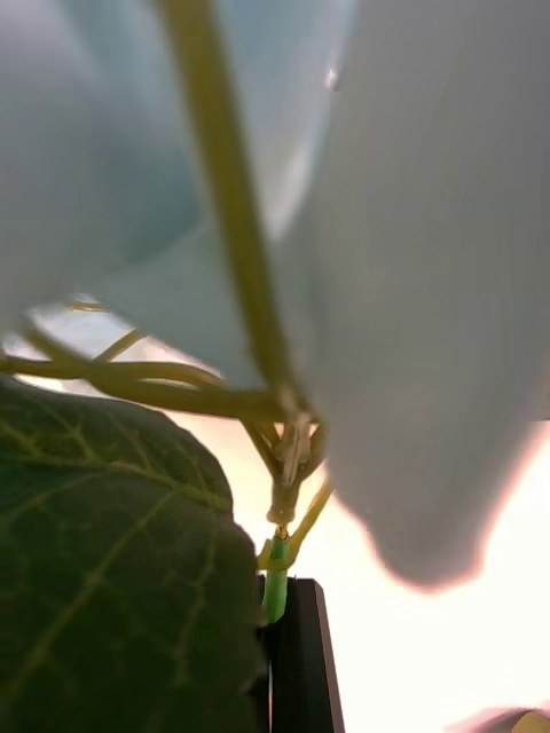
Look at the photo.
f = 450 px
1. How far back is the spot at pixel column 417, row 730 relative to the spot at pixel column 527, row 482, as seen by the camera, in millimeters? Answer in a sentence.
The additional distance from the camera to the spot at pixel column 417, row 730, beyond the spot at pixel column 527, row 482, is 55 mm.
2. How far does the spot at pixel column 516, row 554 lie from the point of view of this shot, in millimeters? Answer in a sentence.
The spot at pixel column 516, row 554 is at a depth of 224 mm.
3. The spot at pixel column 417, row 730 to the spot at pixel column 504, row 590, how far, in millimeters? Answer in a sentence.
The vector from the spot at pixel column 417, row 730 to the spot at pixel column 504, row 590 has a length of 107 mm.
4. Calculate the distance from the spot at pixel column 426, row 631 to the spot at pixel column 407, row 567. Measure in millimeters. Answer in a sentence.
distance from the spot at pixel column 426, row 631 to the spot at pixel column 407, row 567 is roughly 51 mm
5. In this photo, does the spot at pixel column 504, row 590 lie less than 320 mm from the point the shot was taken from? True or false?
True.
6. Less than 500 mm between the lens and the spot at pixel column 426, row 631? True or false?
True.
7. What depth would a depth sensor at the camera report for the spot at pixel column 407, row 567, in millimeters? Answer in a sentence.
Measured from the camera, the spot at pixel column 407, row 567 is 218 mm away.
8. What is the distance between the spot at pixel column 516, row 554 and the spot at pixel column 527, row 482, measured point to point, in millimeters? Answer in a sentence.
The spot at pixel column 516, row 554 and the spot at pixel column 527, row 482 sit about 45 mm from each other.
